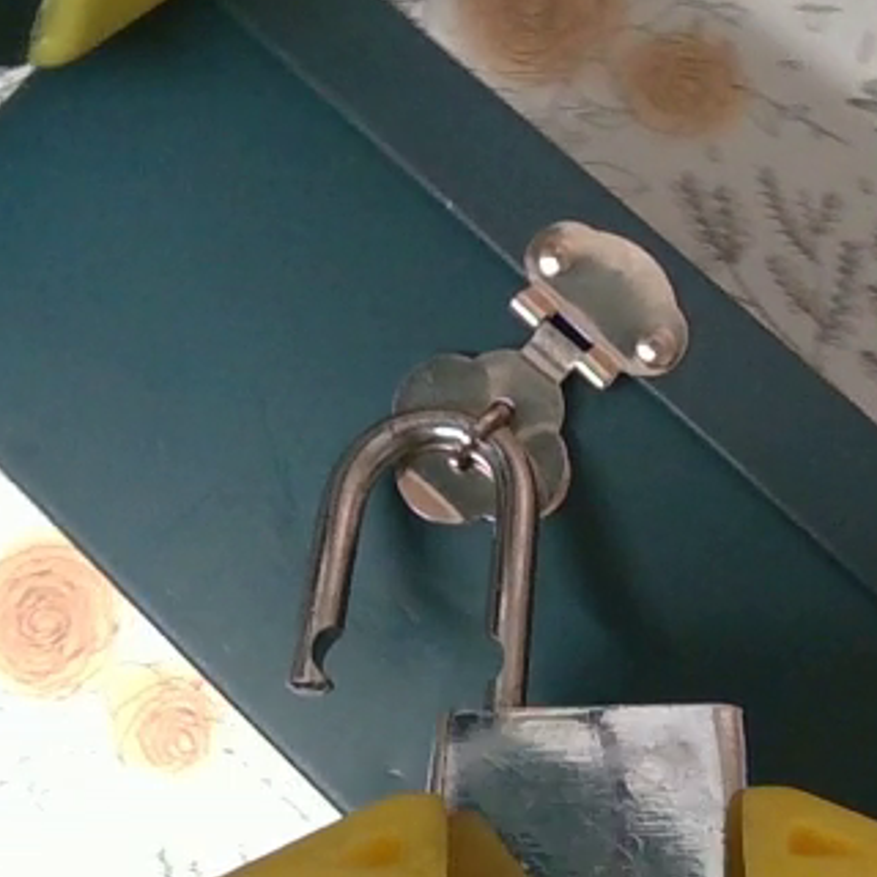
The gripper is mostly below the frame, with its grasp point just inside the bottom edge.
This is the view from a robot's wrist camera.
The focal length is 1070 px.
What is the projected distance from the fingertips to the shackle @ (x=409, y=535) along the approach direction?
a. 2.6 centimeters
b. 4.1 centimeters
b
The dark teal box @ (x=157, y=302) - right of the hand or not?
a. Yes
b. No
b
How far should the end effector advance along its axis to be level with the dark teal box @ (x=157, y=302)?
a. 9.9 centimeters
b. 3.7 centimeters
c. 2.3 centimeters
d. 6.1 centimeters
d
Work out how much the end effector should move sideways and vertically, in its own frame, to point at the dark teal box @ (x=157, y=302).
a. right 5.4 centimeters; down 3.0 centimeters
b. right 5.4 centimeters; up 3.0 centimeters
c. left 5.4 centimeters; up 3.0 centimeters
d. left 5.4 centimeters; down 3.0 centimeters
c
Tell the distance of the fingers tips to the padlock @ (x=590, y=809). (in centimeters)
0.3 centimeters
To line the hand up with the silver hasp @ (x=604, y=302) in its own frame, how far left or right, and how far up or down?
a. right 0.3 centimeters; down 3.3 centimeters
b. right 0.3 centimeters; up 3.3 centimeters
b
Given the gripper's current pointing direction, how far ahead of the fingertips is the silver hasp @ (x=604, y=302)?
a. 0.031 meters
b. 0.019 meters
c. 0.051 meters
c
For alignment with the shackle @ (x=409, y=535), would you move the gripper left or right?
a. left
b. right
a
